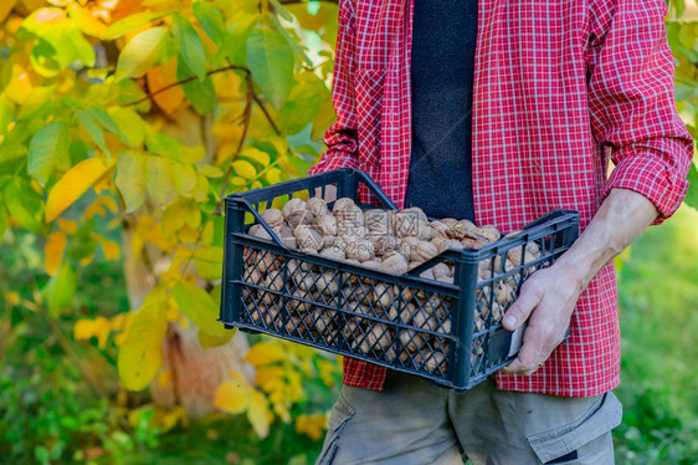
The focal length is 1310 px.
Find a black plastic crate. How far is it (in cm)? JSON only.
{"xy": [381, 297], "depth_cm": 154.0}
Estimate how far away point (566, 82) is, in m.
1.709
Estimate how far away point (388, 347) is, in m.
1.554
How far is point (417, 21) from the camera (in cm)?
184.5
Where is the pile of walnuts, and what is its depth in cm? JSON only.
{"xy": [369, 295], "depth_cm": 155.8}
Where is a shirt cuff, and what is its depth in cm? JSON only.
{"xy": [650, 182], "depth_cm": 164.2}
